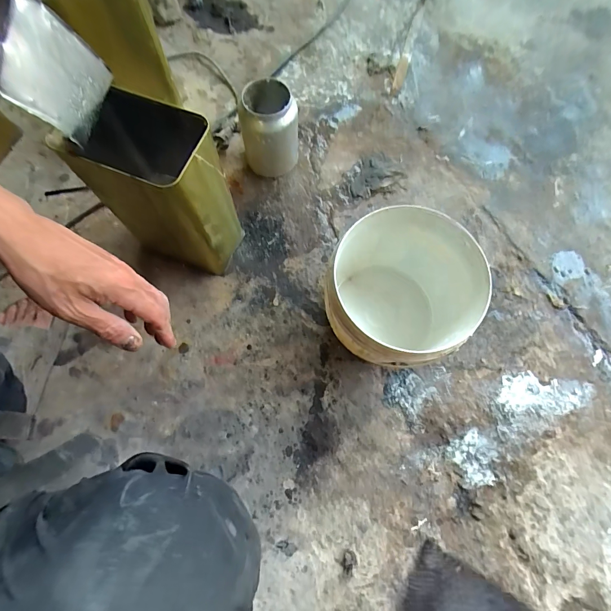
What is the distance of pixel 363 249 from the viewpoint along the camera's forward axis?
1.834 ft

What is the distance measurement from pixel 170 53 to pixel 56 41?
1.799 feet

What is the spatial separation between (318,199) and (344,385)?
0.351 metres

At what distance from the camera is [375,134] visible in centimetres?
74.2

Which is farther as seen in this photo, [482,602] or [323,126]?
[323,126]

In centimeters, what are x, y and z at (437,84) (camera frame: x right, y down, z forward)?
(27.6, -46.3, 73.9)

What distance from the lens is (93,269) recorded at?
28.6 centimetres

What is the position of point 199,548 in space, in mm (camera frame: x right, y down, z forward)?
(-54, 124, 179)

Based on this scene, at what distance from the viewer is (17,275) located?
0.263m

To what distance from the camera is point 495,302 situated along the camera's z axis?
63.1cm

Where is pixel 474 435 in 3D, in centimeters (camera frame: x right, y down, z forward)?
(27.2, 20.9, 56.7)

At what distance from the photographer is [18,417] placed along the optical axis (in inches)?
16.90

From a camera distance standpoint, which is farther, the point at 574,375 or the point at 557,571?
the point at 574,375

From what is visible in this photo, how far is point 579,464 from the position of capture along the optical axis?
554 mm

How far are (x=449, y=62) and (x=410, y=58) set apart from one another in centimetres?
13.3

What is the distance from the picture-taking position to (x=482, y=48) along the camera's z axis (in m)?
0.765

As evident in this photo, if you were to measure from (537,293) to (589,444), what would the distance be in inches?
10.08

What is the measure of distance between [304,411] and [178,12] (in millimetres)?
914

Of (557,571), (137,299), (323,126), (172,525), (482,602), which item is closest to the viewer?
(172,525)

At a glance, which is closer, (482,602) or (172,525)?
(172,525)

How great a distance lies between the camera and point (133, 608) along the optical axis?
156mm

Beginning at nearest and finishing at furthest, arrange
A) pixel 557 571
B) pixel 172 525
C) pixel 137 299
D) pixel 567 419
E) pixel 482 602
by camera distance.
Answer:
pixel 172 525, pixel 137 299, pixel 482 602, pixel 557 571, pixel 567 419
